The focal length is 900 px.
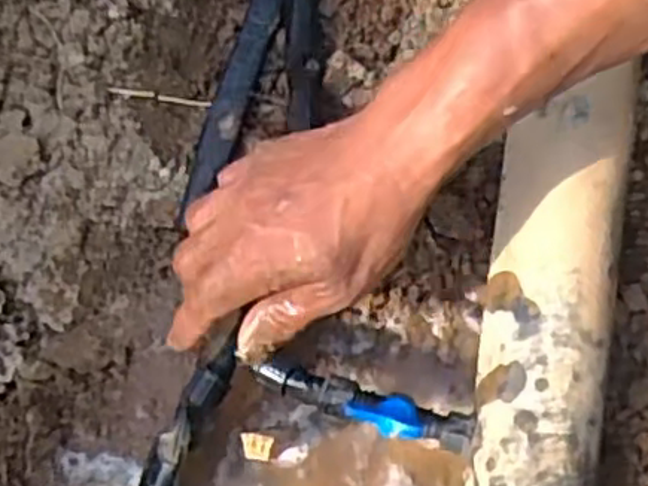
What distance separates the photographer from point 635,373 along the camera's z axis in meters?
0.546

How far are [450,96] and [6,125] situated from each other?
336mm

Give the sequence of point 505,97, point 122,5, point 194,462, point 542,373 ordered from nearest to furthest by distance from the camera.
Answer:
point 505,97 < point 542,373 < point 194,462 < point 122,5

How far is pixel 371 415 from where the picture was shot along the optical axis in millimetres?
477

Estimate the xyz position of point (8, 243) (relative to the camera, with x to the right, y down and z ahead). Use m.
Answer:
(-0.199, 0.000, 0.596)

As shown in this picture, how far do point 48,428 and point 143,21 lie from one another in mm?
273

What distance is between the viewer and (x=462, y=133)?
407 millimetres

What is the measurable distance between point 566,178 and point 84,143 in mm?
309

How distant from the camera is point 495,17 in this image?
0.395m

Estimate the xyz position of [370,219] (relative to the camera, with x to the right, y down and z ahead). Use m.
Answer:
(0.022, -0.011, 0.430)

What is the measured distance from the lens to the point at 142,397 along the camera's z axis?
0.568 m

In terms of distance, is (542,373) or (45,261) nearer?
(542,373)

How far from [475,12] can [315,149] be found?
104mm

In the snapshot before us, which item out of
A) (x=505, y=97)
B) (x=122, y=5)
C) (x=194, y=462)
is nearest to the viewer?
(x=505, y=97)

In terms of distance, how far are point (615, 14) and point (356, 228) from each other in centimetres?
15.4

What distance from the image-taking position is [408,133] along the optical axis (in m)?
0.415

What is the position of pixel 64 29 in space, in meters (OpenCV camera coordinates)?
(-0.172, -0.143, 0.619)

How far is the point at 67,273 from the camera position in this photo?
1.939 ft

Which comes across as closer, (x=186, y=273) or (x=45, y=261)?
(x=186, y=273)

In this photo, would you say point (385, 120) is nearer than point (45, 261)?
Yes

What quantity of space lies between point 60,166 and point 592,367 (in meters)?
0.355

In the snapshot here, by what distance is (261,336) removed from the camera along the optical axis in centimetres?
47.3

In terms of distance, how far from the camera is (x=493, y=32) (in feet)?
1.293
